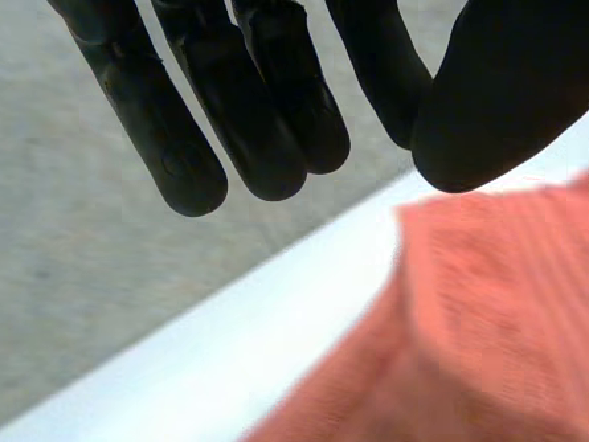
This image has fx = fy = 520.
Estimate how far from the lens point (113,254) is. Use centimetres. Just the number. 51.0
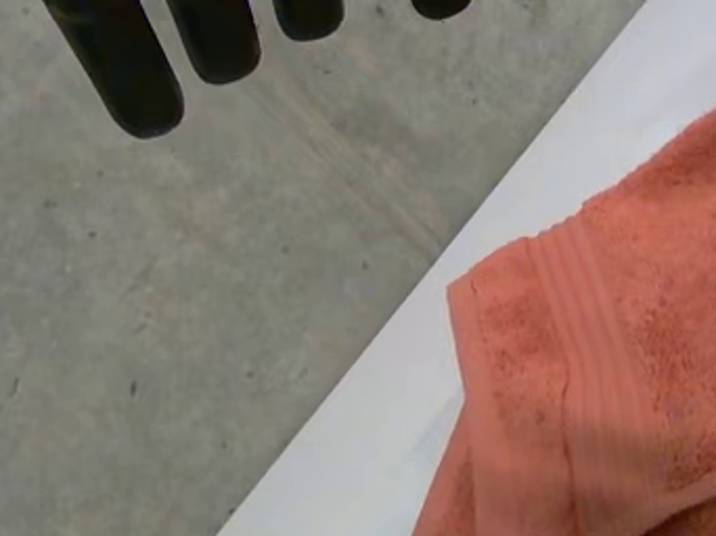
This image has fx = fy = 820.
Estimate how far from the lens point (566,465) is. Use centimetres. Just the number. 26.1
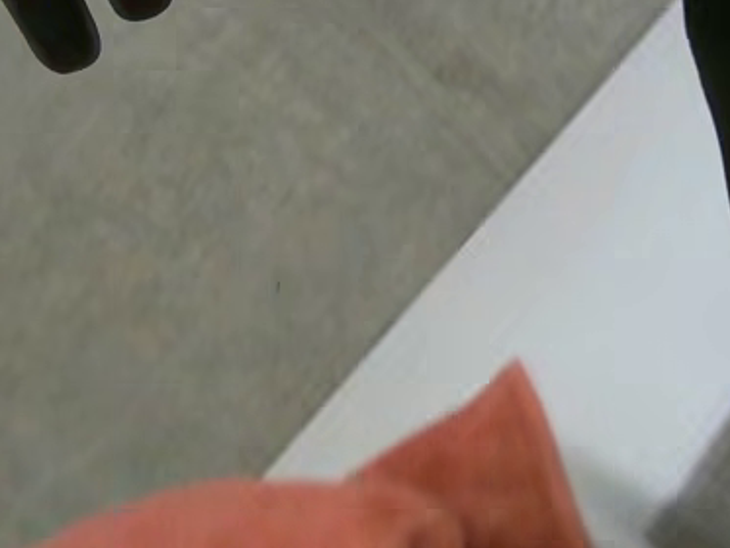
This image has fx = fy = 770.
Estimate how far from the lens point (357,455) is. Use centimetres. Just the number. 53.8
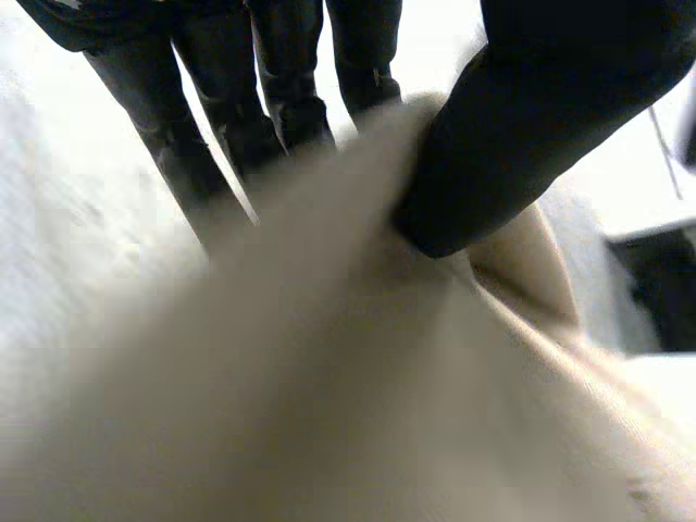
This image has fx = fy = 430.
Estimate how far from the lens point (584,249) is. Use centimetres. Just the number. 137.1
